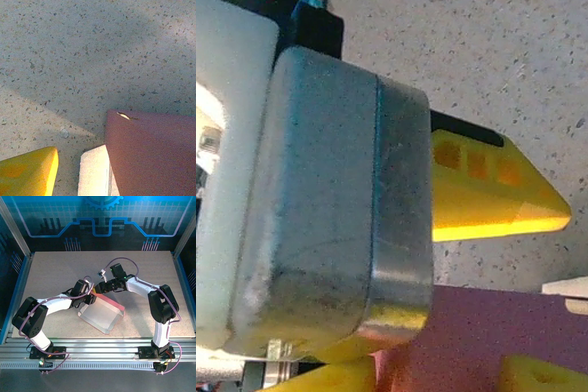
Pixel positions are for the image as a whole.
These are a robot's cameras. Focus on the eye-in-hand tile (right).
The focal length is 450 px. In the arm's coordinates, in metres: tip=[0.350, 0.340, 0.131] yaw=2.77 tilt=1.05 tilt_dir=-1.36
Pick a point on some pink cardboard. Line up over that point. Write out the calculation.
Pink cardboard: pixel (522, 327)
Spot straight below the gripper: (438, 377)
Gap right in the image ≈ 0.011 m
Gap up in the image ≈ 0.011 m
Image right, in the arm's axes = (cos(yaw), sin(yaw)) = (cos(2.77), sin(2.77)) = (-0.932, 0.363)
Image up, in the arm's axes = (-sin(yaw), cos(yaw)) = (-0.363, -0.932)
Move = gap right × image right + gap up × image up = 0.011 × (-0.932, 0.363) + 0.011 × (-0.363, -0.932) = (-0.014, -0.006) m
New position = tip + move = (0.350, 0.340) + (-0.014, -0.006) = (0.336, 0.334) m
Length of the move = √((-0.014)² + (-0.006)²) = 0.015 m
Lined up to begin with (within 0.02 m)? 0.015 < 0.02, so yes
